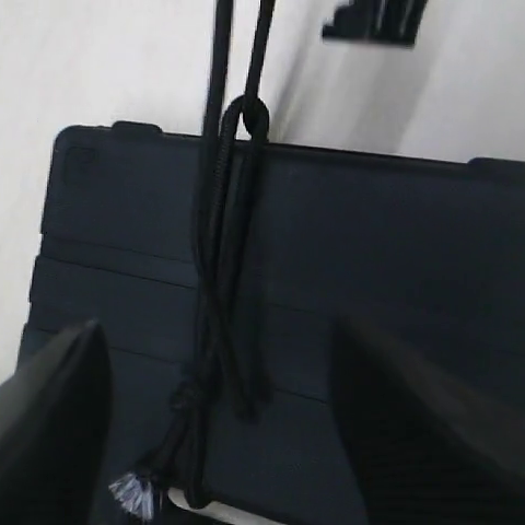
> As seen by the hand camera, should the hand move up or down to line up on the tuft at <133, 492>?
Down.
> Need the left-right offset of the tuft at <133, 492> wrt the fingertips.
Left 38mm.
> How far must the jaws travel forward to reach the level of the tuft at <133, 492>?
About 94mm.
